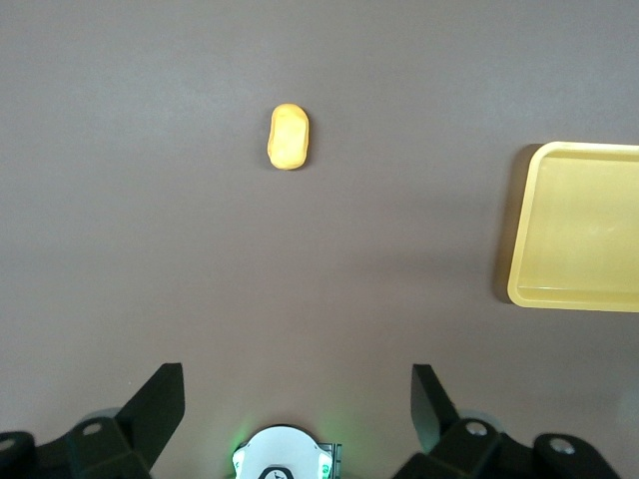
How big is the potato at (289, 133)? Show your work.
True size ≈ 9.5 cm
Edge pixels: (284, 170), (294, 104)
Size in pixels = √((294 - 284)² + (170 - 104)²) = 67 px
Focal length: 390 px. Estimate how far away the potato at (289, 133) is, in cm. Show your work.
Distance from the camera = focal length × true size / size in pixels = 390 × 9.5 / 67 = 55.3 cm
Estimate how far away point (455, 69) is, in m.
0.563
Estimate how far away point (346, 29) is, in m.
0.556
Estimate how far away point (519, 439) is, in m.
0.704
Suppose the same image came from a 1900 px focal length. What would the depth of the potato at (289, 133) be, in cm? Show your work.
Distance from the camera = focal length × true size / size in pixels = 1900 × 9.5 / 67 = 269.4 cm
